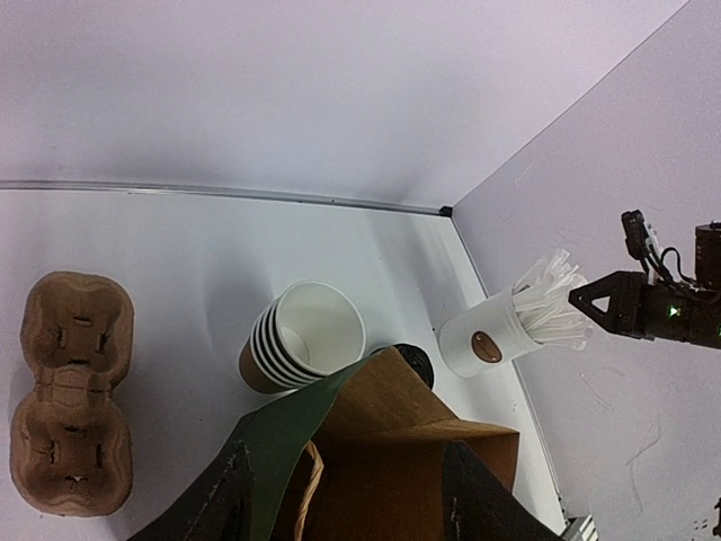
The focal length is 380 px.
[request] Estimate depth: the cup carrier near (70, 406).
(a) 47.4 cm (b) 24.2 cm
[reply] b
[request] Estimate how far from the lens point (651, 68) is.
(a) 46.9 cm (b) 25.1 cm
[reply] a
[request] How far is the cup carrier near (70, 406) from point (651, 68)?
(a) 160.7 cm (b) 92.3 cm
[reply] b
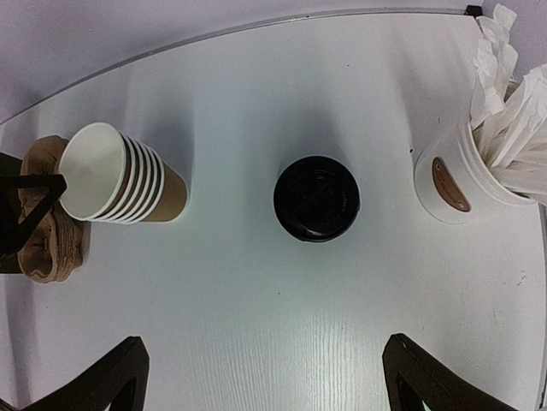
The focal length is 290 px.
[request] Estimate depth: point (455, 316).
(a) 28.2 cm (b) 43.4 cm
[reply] a
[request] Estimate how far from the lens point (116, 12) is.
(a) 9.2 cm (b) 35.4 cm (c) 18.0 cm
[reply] b
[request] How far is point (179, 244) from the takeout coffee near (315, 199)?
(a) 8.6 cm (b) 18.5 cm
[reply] b
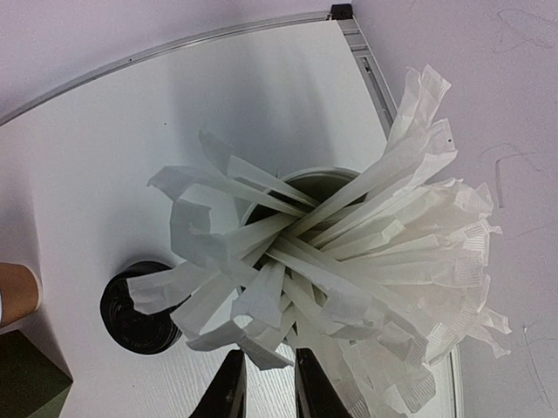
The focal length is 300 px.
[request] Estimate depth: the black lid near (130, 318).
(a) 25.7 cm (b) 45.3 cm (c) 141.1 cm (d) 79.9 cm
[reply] a
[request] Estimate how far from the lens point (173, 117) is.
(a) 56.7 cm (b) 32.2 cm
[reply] b
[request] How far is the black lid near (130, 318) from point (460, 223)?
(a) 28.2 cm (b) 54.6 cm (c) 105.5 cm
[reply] a
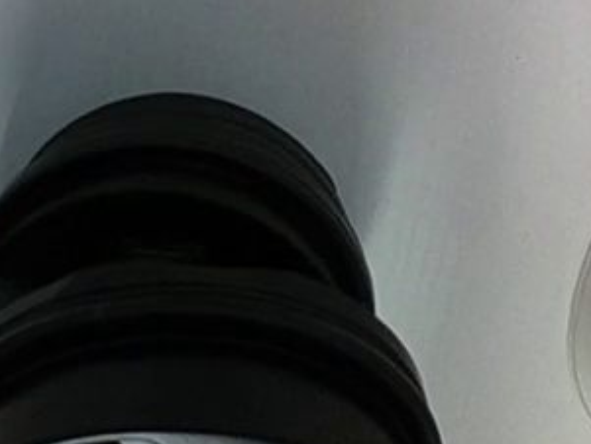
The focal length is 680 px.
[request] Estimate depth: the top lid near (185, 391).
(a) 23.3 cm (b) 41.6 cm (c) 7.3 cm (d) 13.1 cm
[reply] c
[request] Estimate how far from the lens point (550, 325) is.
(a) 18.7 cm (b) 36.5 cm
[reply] a
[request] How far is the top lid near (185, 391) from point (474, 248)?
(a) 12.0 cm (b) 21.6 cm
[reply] a
